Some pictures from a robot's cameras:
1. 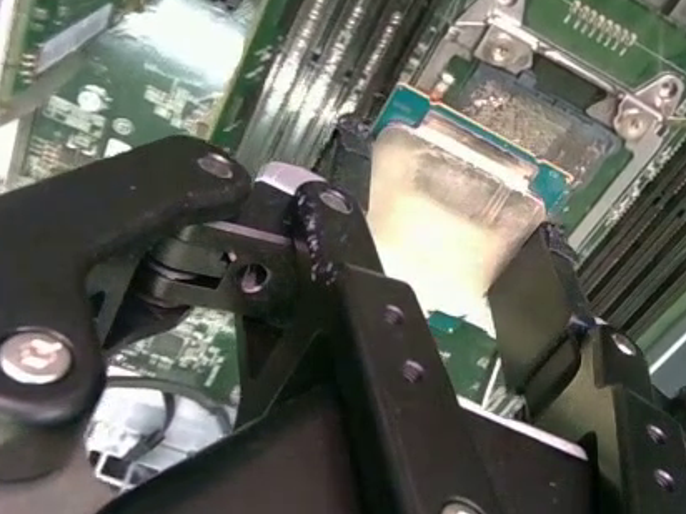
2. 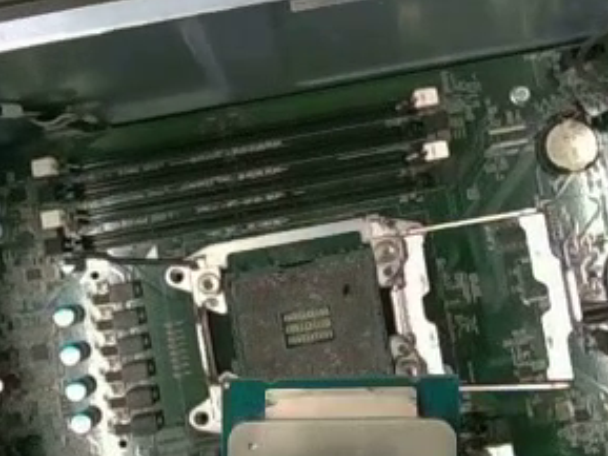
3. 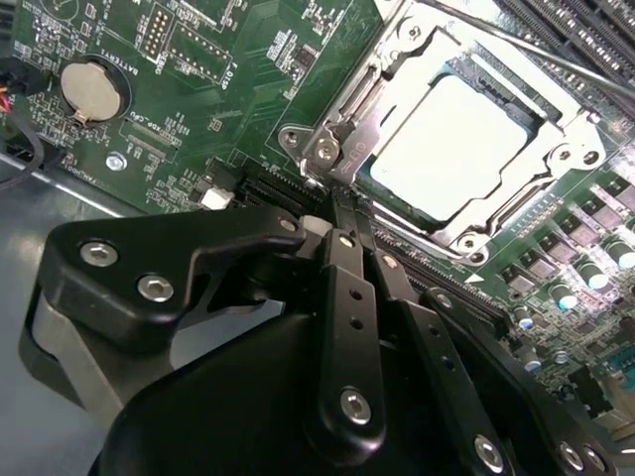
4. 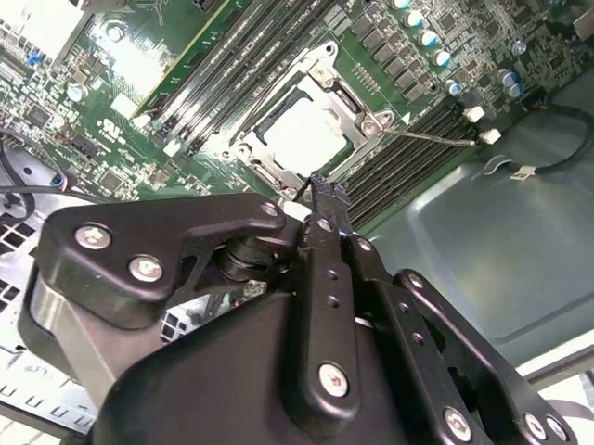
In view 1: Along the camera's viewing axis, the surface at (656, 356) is 23.7 centimetres out.
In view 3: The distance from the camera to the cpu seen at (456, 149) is 13.5 centimetres.
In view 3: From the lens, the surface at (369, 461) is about 6.2 centimetres away.
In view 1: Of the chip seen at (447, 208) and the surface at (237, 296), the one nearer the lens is the surface at (237, 296).
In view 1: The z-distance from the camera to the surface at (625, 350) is 11.4 centimetres.
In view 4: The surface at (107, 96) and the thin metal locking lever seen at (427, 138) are 20.5 centimetres apart.
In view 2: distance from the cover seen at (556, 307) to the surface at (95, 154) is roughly 19.0 centimetres
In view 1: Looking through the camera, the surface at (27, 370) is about 6.1 centimetres away.
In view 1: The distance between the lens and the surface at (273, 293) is 10.8 centimetres.
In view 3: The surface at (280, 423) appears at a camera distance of 6.2 centimetres.
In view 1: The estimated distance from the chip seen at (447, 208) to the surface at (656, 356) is 14.1 centimetres.
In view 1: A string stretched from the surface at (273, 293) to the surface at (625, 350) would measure 6.2 centimetres.
